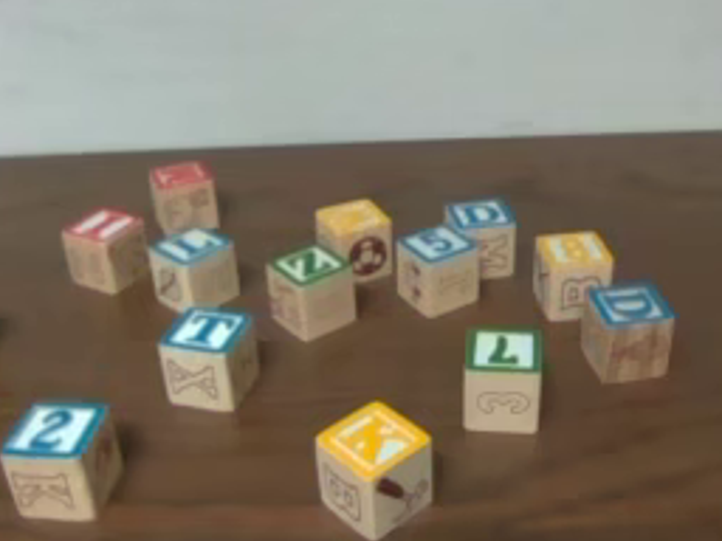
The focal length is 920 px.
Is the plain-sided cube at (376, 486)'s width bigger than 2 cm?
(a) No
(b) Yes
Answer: (b)
